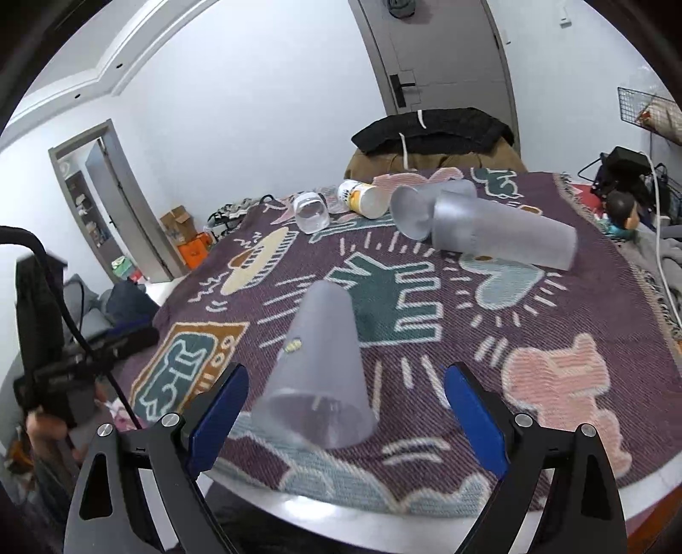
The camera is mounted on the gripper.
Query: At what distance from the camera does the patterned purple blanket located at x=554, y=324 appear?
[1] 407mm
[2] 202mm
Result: 2
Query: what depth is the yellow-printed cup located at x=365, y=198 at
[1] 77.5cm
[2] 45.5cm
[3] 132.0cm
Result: 2
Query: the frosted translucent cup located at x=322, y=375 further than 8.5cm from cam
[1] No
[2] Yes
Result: 2
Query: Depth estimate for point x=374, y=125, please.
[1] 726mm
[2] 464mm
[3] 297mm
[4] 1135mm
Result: 1
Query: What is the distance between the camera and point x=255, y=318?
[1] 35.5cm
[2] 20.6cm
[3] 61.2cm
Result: 1
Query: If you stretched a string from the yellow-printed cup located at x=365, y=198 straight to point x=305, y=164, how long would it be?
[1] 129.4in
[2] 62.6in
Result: 2
